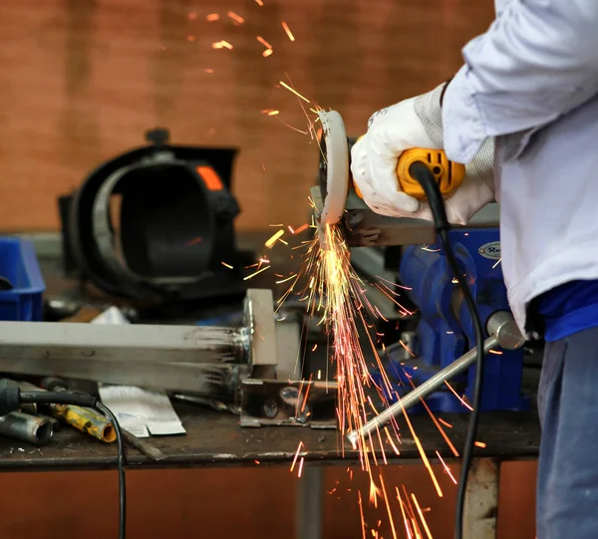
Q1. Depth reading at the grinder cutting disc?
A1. The camera is 128 cm from the grinder cutting disc.

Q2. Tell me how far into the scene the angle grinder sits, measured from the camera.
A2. The camera is 129 cm from the angle grinder.

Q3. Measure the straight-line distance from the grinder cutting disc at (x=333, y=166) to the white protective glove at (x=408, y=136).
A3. Close to 9 cm.

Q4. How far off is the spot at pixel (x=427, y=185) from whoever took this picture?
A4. Estimated at 122 cm.

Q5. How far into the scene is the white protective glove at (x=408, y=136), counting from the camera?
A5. Looks like 122 cm.

